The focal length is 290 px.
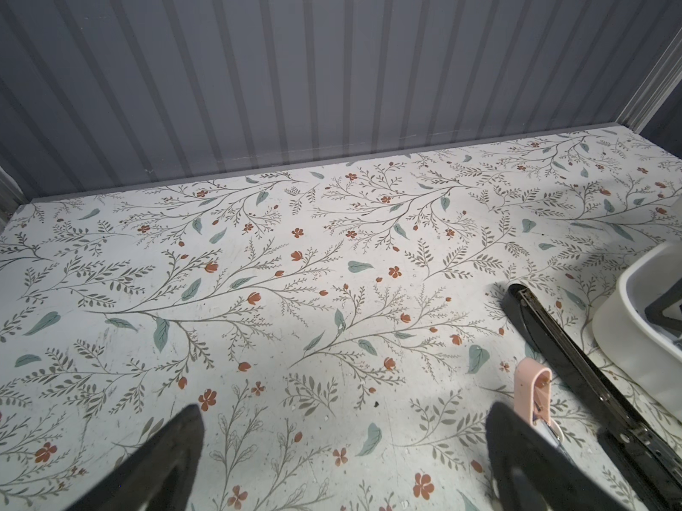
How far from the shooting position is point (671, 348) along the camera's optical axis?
234 mm

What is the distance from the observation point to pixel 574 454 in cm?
24.0

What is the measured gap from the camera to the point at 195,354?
0.293m

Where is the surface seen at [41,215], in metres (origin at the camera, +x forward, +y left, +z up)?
(0.416, 0.429, 0.053)

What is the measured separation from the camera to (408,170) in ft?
1.615

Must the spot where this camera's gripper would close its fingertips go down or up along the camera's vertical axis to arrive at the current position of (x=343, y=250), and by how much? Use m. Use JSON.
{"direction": "up", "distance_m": 0.057}

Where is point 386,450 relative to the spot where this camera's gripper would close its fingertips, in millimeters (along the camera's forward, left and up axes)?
(148, -38, -103)

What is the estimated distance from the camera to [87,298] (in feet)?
1.088

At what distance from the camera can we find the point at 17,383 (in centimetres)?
27.4

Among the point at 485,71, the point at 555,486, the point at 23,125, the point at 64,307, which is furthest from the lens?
the point at 485,71

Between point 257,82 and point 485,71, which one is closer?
point 257,82

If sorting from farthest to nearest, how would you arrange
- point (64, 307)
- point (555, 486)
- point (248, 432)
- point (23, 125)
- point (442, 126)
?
point (442, 126) > point (23, 125) > point (64, 307) > point (248, 432) > point (555, 486)

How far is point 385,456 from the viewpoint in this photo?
0.239m

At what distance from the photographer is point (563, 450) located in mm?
239

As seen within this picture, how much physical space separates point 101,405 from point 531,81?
0.765 metres

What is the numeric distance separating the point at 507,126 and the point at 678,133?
1.118ft

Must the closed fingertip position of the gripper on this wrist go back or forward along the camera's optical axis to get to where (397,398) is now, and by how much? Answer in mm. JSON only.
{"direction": "forward", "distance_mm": 173}

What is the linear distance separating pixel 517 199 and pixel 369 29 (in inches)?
12.86

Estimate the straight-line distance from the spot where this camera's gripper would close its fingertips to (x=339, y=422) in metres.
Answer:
0.183

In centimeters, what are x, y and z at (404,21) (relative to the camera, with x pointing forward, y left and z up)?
(41.9, -9.3, 32.0)

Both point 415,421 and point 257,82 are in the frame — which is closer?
point 415,421

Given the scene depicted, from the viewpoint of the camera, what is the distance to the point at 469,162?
0.508 metres

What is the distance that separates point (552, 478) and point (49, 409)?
1.231ft

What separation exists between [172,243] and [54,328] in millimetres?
141

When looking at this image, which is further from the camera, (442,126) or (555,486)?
(442,126)

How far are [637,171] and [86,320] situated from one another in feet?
2.762

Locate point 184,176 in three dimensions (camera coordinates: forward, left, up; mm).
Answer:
(510, 276, 129)
